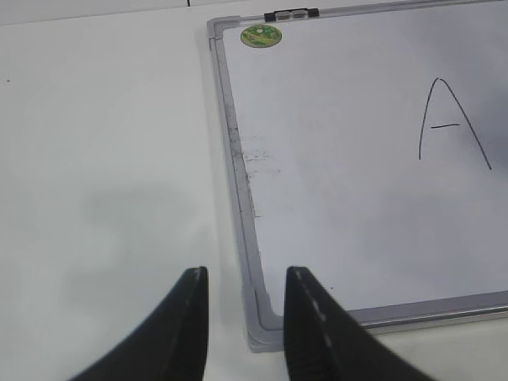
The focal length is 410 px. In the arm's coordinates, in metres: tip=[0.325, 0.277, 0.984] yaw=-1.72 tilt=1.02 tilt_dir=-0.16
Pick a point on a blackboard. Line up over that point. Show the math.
Blackboard: pixel (237, 167)
Where the gripper would land: below the image
Error right in the image ≈ -0.004 m
Error up in the image ≈ 0.220 m
Image right, in the arm's axes = (cos(yaw), sin(yaw)) = (cos(-1.72), sin(-1.72)) = (-0.149, -0.989)
Image up, in the arm's axes = (-sin(yaw), cos(yaw)) = (0.989, -0.149)
Move = error right × image right + error up × image up = -0.004 × (-0.149, -0.989) + 0.220 × (0.989, -0.149) = (0.218, -0.029) m
Target = tip + move = (0.325, 0.277) + (0.218, -0.029) = (0.543, 0.248) m
Length of the move = √(0.218² + (-0.029)²) = 0.220 m
Lined up already (within 0.02 m)? 0.220 ≥ 0.02, so no
